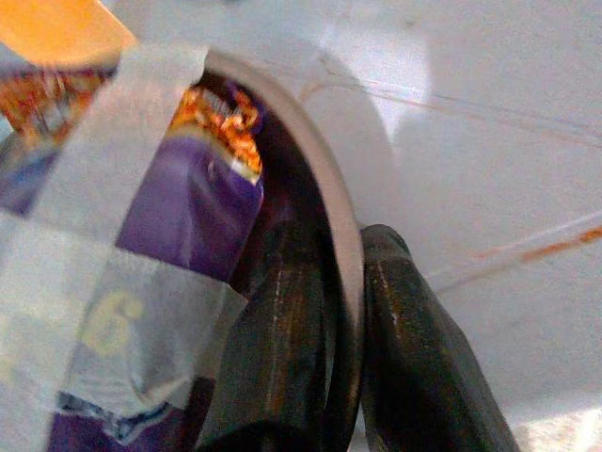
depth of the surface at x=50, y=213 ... 3.7 inches.
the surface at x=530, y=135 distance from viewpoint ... 3.9 inches.
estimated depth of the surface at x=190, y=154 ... 3.9 inches.
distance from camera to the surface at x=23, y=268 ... 3.5 inches.
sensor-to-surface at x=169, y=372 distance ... 3.3 inches.
